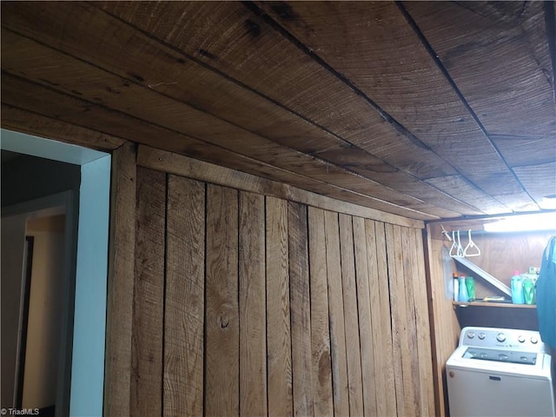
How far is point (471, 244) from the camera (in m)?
3.395
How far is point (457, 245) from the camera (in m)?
3.375
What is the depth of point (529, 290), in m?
3.004
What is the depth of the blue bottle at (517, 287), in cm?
304.7
